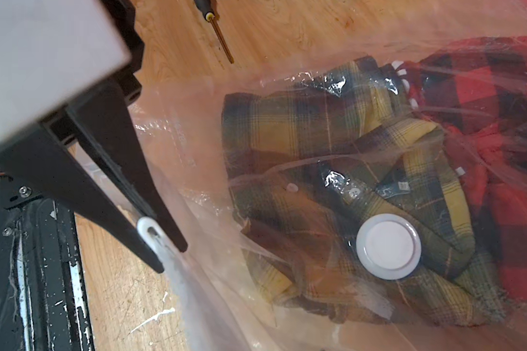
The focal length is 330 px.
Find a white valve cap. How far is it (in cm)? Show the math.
Position in the image: (382, 263)
Edge pixels: (356, 246), (420, 246)
Size in the image = 420 - 356 = 64 px
Physical size ≈ 5.9 cm
Depth = focal length * physical size / size in the image = 330 * 5.9 / 64 = 30.4 cm
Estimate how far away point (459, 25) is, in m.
0.496
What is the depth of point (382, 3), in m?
0.533
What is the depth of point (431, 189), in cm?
31.5
